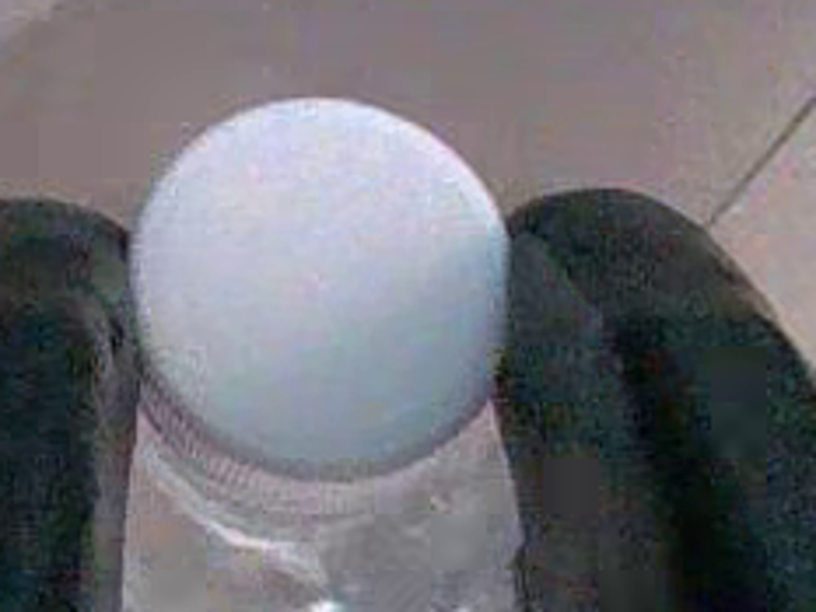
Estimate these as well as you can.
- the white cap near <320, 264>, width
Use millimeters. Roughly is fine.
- Close to 24 mm.
